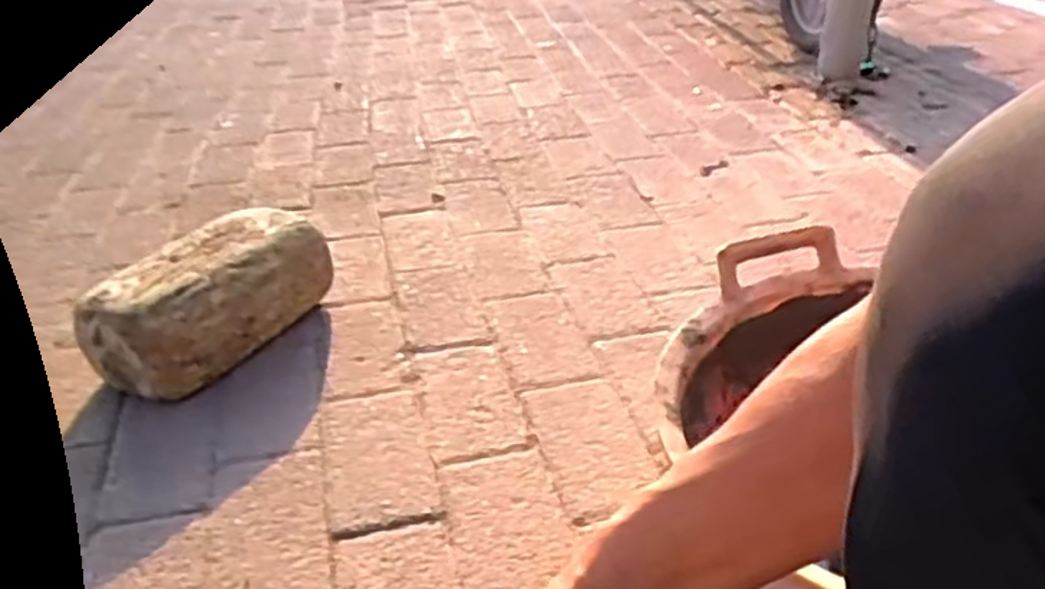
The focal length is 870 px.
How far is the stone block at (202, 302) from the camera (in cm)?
98.9
